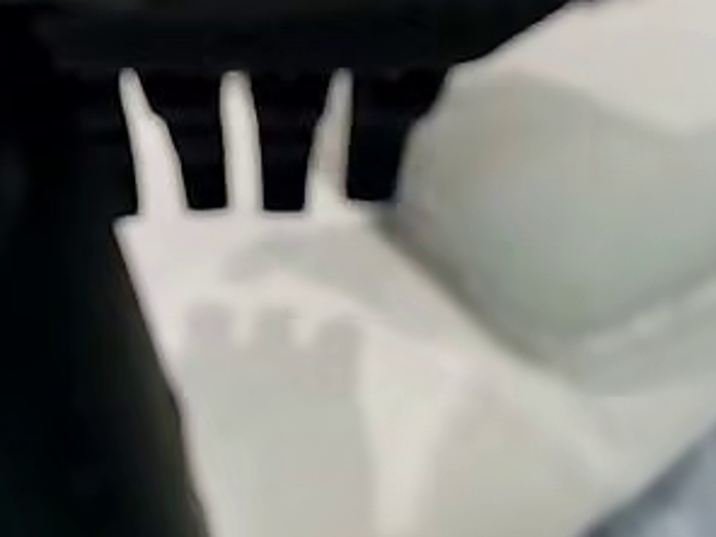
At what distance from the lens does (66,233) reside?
62mm

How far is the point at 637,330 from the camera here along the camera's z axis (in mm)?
220

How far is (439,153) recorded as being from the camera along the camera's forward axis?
228 mm

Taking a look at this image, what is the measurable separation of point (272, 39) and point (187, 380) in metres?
0.190

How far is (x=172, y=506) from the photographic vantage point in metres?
0.082

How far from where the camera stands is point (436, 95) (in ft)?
0.378

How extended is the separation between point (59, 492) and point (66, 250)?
0.024m

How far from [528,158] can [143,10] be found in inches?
7.21

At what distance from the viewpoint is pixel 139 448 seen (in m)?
0.074

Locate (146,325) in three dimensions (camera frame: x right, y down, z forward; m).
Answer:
(-0.023, 0.006, 0.078)

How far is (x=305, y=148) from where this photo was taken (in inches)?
4.71

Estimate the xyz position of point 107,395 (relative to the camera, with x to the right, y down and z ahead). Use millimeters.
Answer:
(-24, 12, 69)

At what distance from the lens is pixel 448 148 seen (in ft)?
0.748

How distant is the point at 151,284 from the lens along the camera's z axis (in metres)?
0.248

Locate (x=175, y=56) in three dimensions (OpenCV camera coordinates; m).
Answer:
(-0.016, -0.019, 0.062)
